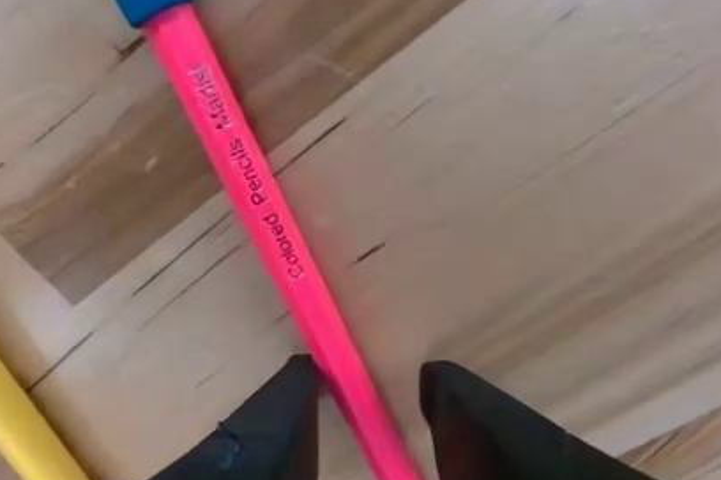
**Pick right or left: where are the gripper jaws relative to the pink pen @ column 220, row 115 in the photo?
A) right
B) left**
A

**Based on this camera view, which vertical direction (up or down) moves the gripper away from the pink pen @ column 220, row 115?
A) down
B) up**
A

